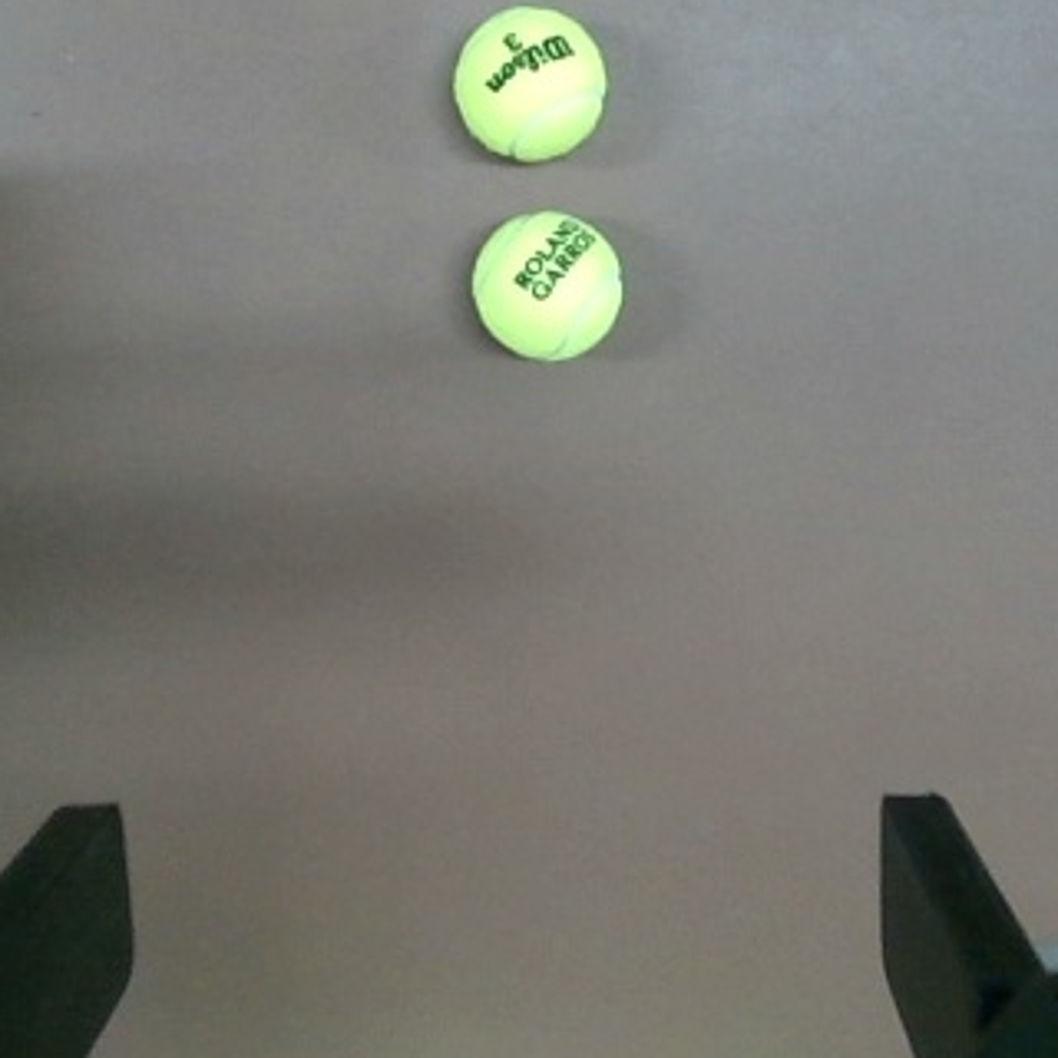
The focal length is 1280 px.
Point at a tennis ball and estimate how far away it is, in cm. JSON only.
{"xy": [550, 292], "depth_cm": 56.9}
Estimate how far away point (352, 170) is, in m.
0.62
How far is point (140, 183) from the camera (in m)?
0.62
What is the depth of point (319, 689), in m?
0.67
